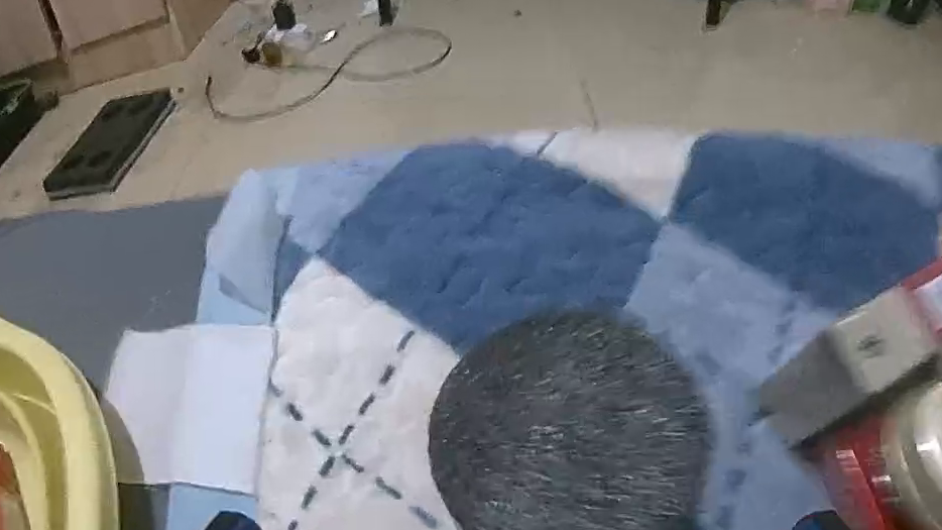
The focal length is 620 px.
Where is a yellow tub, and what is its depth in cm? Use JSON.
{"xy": [56, 403], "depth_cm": 17.2}
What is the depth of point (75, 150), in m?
1.041
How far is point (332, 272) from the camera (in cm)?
23.4
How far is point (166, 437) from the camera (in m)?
0.197
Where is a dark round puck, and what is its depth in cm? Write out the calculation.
Location: (568, 445)
Opposite edges: (446, 508), (699, 392)
Size in pixels = √((699 - 446)² + (508 - 392)²) = 278 px
True size ≈ 6.6 cm
Distance from the camera = focal length · true size / size in pixels = 620 · 6.6 / 278 = 14.7 cm
